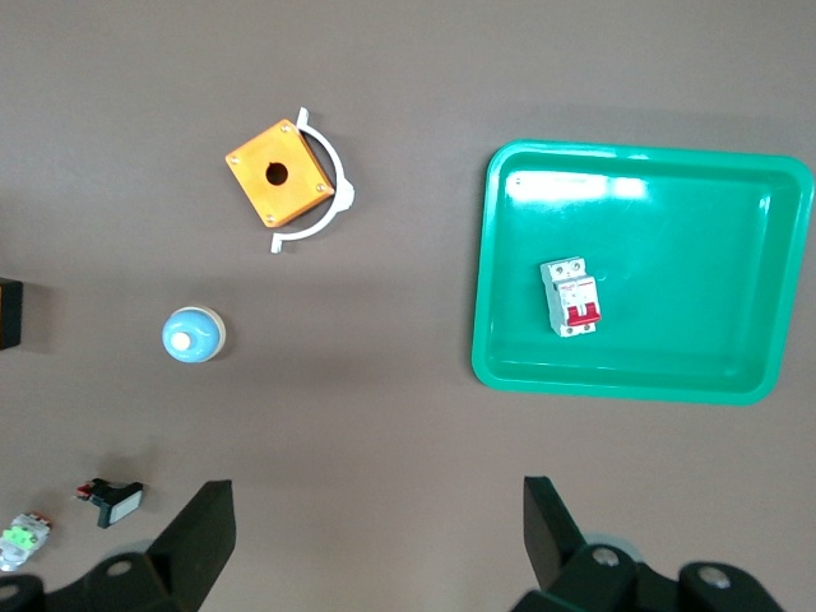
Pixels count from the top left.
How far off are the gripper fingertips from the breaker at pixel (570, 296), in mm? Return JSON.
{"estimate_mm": 362}

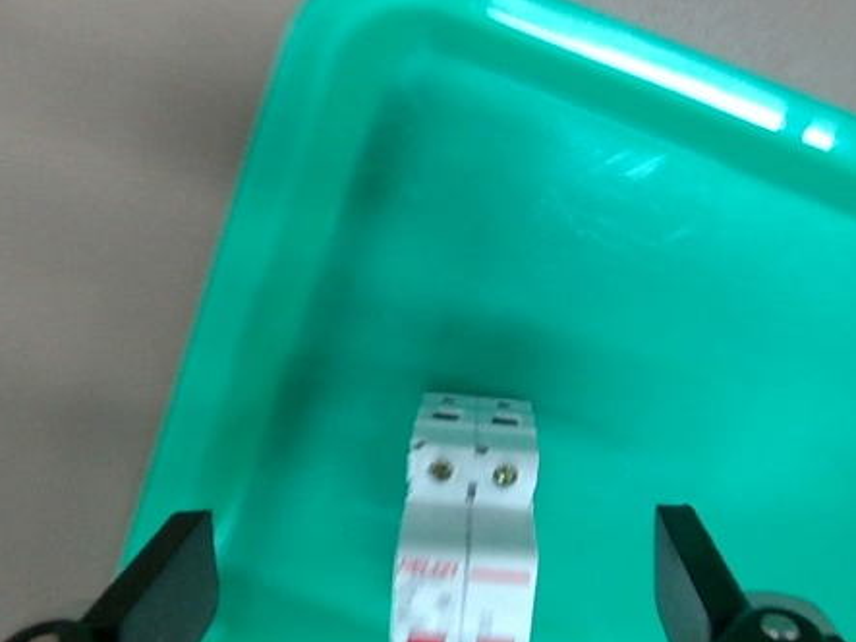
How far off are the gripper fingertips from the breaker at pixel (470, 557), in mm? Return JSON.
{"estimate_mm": 28}

